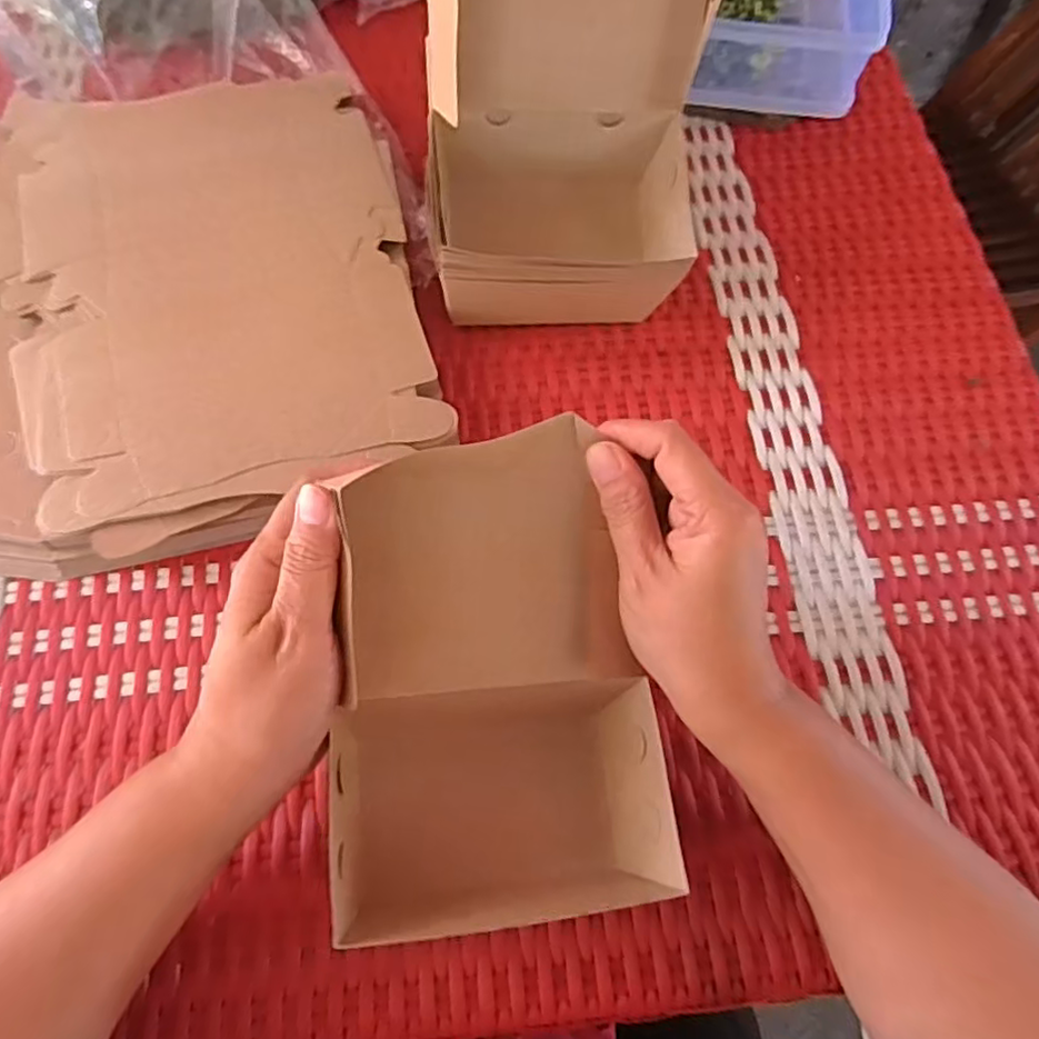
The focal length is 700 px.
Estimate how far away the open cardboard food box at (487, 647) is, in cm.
29.1
